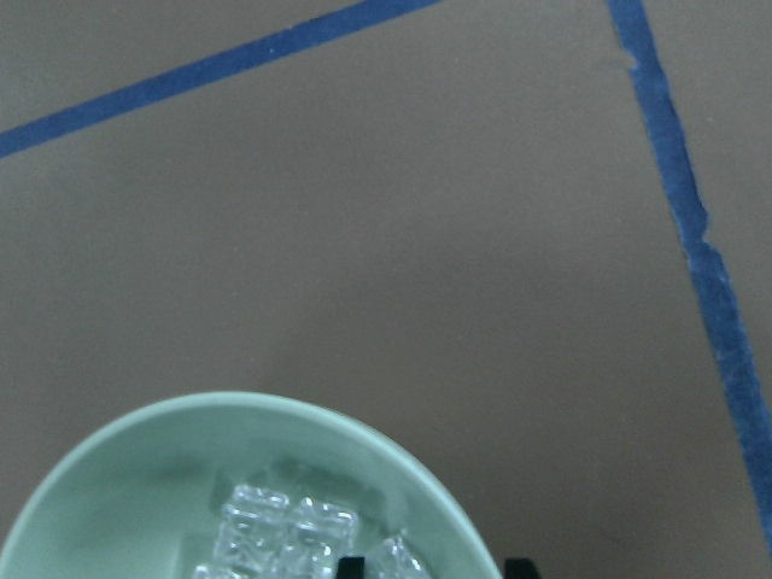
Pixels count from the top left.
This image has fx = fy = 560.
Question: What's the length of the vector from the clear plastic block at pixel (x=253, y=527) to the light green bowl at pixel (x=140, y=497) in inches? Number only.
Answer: 1.5

